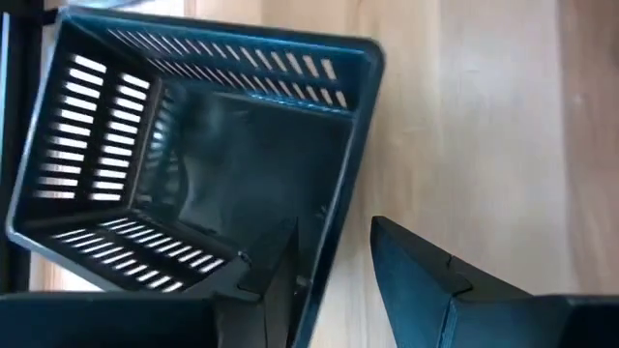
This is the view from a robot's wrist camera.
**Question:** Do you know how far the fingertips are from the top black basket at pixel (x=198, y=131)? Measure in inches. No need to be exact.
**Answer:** About 4 in

